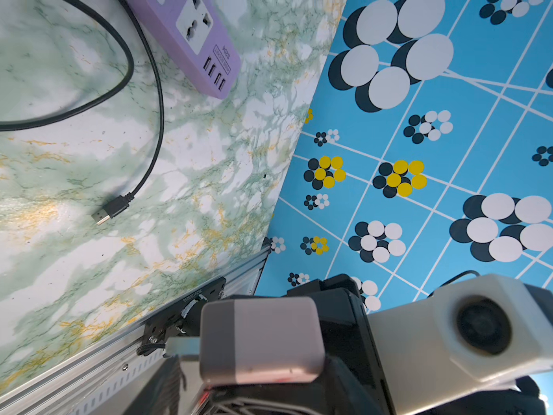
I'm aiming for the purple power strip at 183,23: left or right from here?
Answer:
left
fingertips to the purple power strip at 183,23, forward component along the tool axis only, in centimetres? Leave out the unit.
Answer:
19.8
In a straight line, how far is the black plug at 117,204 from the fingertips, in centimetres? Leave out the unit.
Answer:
22.0
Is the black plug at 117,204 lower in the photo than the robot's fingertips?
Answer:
no
